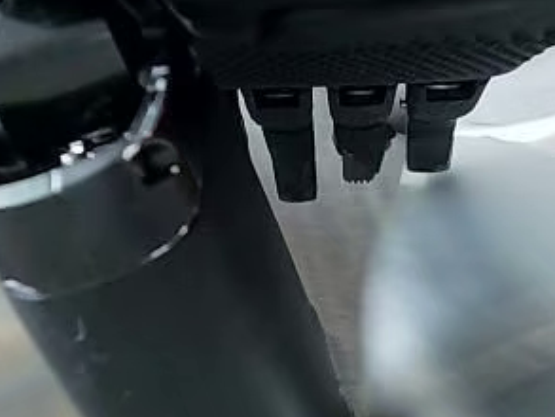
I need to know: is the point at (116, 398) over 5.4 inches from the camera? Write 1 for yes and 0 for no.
0
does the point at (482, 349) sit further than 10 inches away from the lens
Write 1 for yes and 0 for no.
0
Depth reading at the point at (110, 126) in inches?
2.6 inches
